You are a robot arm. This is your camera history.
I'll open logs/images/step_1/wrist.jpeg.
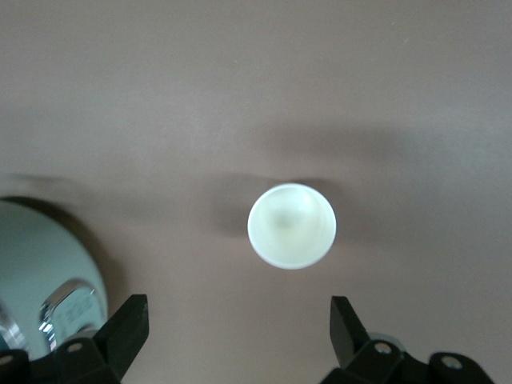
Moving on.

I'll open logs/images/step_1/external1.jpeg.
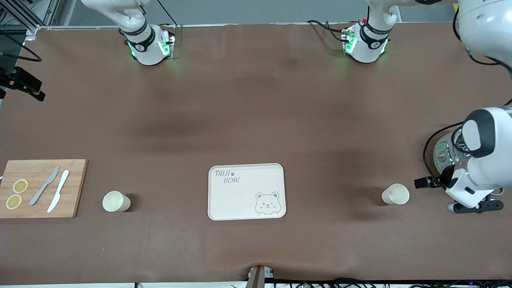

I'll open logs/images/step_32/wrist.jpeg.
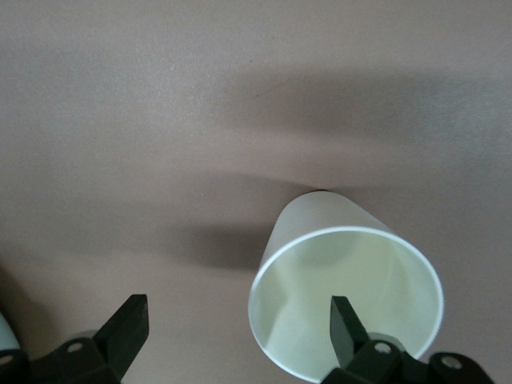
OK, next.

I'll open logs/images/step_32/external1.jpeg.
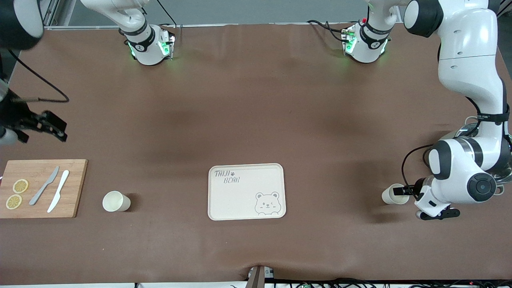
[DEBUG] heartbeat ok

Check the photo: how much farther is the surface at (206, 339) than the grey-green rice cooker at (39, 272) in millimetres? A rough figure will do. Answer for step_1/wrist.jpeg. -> About 103 millimetres further away.
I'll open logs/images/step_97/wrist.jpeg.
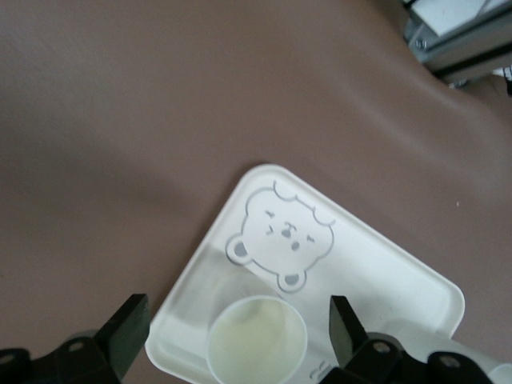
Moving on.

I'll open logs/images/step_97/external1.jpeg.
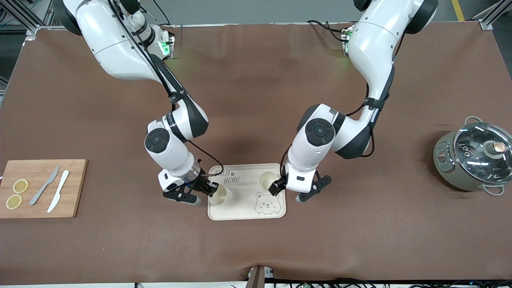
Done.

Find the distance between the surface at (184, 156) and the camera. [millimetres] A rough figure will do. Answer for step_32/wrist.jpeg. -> 195 millimetres.
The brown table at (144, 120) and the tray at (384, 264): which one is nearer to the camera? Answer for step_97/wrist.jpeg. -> The brown table is nearer the lens.
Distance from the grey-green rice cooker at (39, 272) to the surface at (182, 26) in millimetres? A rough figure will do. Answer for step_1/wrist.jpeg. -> 282 millimetres
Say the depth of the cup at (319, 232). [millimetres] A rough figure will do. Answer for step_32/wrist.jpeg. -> 115 millimetres.
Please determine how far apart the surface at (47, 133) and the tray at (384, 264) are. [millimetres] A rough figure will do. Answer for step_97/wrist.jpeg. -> Roughly 350 millimetres in a straight line.
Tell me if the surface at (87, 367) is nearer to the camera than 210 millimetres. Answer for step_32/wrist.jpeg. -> yes
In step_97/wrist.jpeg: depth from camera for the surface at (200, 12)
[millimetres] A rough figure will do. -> Depth: 279 millimetres.
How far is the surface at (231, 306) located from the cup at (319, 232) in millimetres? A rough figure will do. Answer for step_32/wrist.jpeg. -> My estimate is 136 millimetres.
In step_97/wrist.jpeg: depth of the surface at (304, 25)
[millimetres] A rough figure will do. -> The camera is 300 millimetres from the surface at (304, 25).
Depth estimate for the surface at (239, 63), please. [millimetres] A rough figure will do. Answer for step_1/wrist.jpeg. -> Roughly 328 millimetres from the viewpoint.
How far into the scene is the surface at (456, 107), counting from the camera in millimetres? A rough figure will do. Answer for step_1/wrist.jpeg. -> The camera is 326 millimetres from the surface at (456, 107).
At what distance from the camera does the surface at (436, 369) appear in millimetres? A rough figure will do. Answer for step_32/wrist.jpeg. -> The camera is 94 millimetres from the surface at (436, 369).
